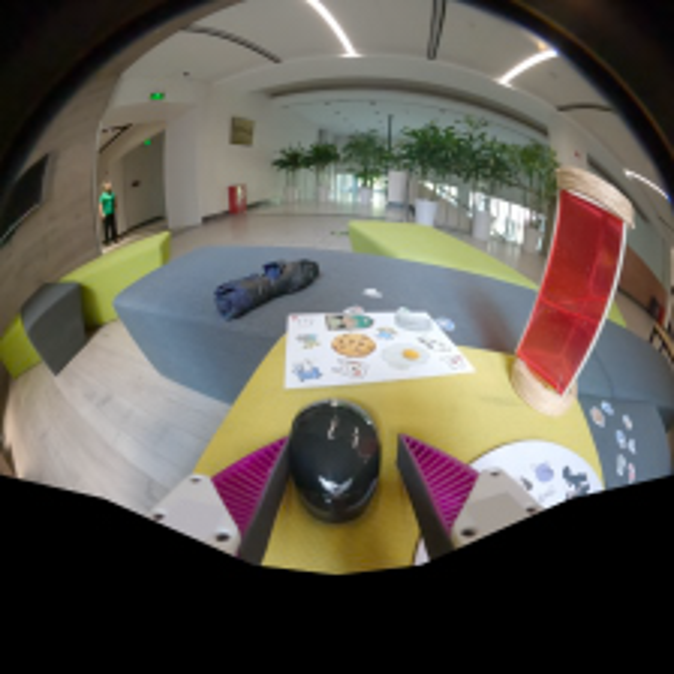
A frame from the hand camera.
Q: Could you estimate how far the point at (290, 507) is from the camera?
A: It's about 154 mm away.
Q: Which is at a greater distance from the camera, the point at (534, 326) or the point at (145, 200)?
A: The point at (145, 200) sits farther back.
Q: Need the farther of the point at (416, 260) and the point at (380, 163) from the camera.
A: The farther one is the point at (380, 163).
